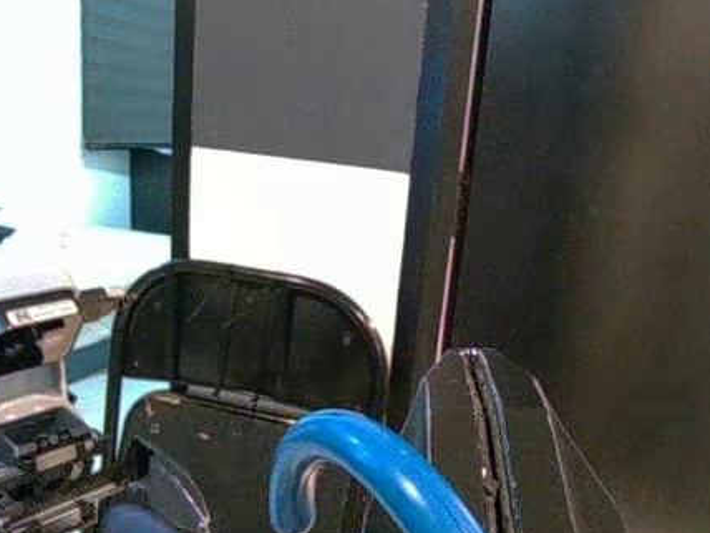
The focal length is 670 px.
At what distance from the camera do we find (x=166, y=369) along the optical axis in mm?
978

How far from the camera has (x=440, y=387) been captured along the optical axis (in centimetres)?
9.1

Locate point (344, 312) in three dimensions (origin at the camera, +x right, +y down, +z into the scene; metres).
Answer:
(-0.013, 0.062, 0.912)

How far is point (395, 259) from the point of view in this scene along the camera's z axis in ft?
3.09

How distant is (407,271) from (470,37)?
325 millimetres

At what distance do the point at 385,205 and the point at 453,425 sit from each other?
0.87 meters

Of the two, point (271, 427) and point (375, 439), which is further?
point (271, 427)

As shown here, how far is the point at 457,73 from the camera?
88.6 cm

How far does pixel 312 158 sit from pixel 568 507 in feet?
3.06

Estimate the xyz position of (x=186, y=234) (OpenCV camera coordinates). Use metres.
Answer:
(-0.258, -0.049, 1.073)

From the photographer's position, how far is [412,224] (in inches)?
36.14

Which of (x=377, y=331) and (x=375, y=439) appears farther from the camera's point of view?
(x=377, y=331)

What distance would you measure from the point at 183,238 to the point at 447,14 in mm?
522

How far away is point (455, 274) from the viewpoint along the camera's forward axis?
944mm

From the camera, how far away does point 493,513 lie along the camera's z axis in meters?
0.07

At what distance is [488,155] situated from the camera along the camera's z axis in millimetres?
929

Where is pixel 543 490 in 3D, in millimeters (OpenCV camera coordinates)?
(21, 25, 72)

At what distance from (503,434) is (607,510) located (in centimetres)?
1.5

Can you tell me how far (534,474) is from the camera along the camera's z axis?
7.3 cm

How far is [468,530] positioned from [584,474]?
0.078 ft
